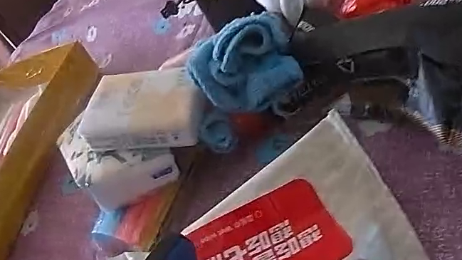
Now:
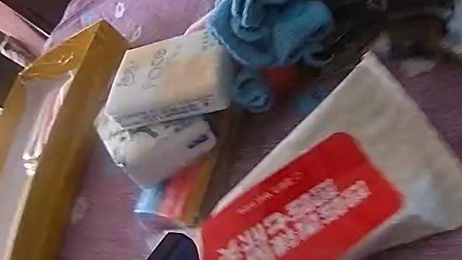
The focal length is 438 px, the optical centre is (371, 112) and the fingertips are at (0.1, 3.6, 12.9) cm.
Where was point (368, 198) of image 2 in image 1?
[321, 241]
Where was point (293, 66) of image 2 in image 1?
[260, 114]
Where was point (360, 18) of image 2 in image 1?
[327, 77]
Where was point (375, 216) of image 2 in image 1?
[326, 258]
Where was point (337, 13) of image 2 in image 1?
[306, 70]
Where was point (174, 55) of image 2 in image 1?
[149, 87]
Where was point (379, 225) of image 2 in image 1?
out of view
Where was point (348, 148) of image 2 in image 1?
[306, 194]
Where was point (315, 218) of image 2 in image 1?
[270, 254]
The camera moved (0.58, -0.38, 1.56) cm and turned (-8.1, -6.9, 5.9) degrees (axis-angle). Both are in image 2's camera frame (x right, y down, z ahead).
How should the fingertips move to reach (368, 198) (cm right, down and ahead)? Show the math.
Match in image 1: (321, 241)
Lens distortion: too large to triangulate
Estimated depth ~ 15.2 cm
Right of the camera = (x - centre x) * depth / focal length = (368 - 371) * 15.2 / 438 = -0.1 cm
Down from the camera = (y - centre y) * depth / focal length = (198 - 112) * 15.2 / 438 = 3.0 cm
From the fingertips = (right, down, depth) - fingertips = (-0.1, 3.0, 15.2) - (0.1, 3.6, 12.9) = (-0.2, -0.6, 2.3) cm
Between the fingers? no
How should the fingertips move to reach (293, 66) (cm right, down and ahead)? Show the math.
Match in image 1: (260, 114)
Lens distortion: too large to triangulate
Estimated depth ~ 21.0 cm
Right of the camera = (x - centre x) * depth / focal length = (293 - 371) * 21.0 / 438 = -3.7 cm
Down from the camera = (y - centre y) * depth / focal length = (66 - 112) * 21.0 / 438 = -2.2 cm
From the fingertips = (right, down, depth) - fingertips = (-3.7, -2.2, 21.0) - (0.1, 3.6, 12.9) = (-3.8, -5.8, 8.1) cm
Between the fingers? no
